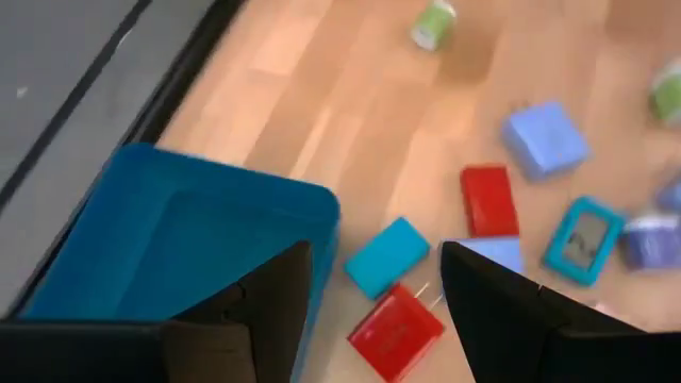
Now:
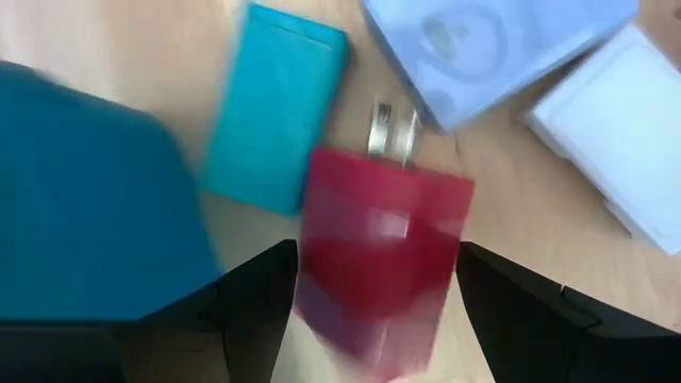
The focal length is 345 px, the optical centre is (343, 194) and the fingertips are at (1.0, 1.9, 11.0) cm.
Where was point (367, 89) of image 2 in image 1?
[427, 271]
